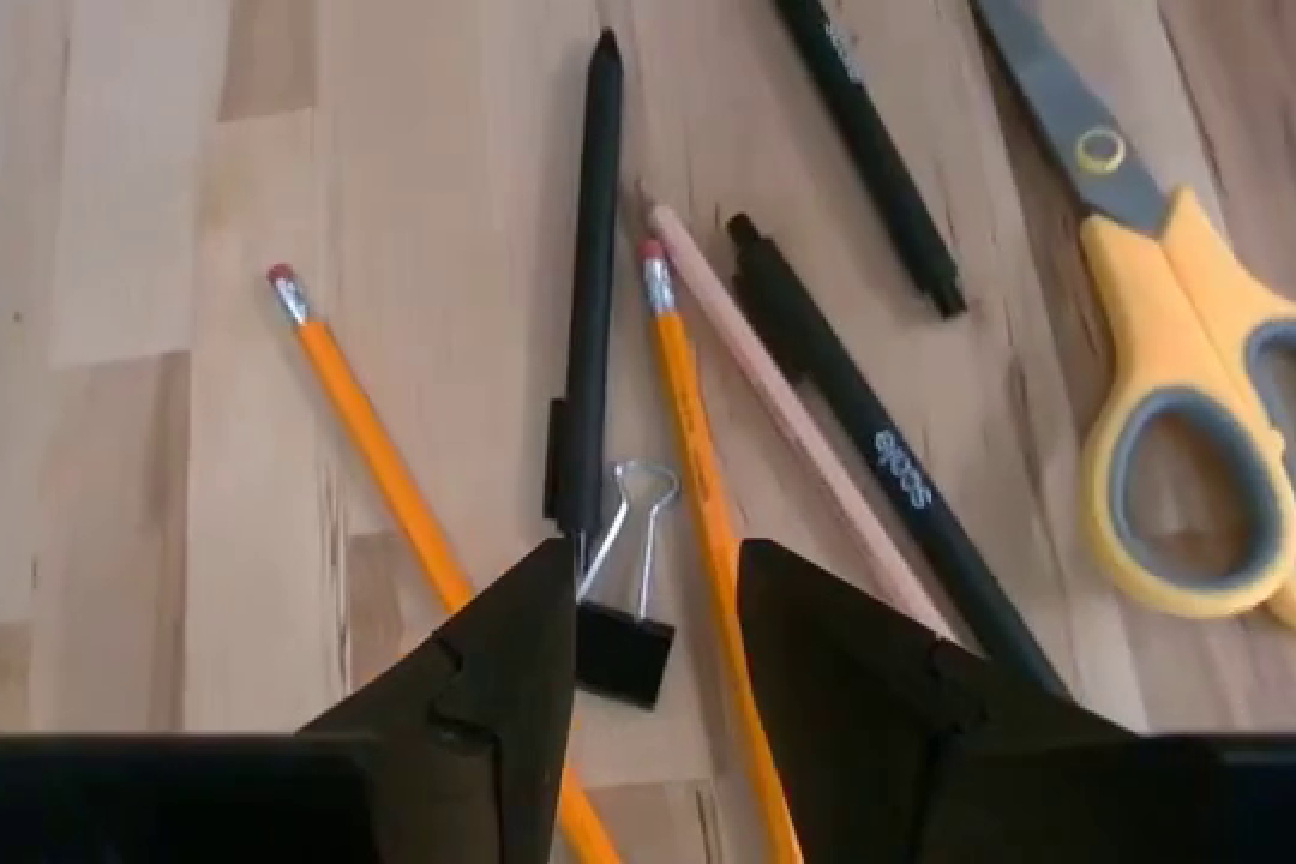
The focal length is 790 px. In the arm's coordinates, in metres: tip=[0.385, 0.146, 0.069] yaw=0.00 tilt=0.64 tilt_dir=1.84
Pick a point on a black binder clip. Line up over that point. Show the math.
Black binder clip: pixel (625, 630)
Where the gripper would land: (703, 597)
Error right in the image ≈ -0.017 m
Error up in the image ≈ -0.008 m
Image right, in the arm's axes = (cos(yaw), sin(yaw)) = (cos(0.00), sin(0.00)) = (1.000, 0.000)
Image up, in the arm's axes = (-sin(yaw), cos(yaw)) = (0.000, 1.000)
Move = error right × image right + error up × image up = -0.017 × (1.000, 0.000) + (-0.008) × (0.000, 1.000) = (-0.017, -0.008) m
Goal = tip + move = (0.385, 0.146) + (-0.017, -0.008) = (0.368, 0.138) m
Distance to move = √((-0.017)² + (-0.008)²) = 0.019 m
Lined up already (within 0.02 m)? 0.019 < 0.02, so yes
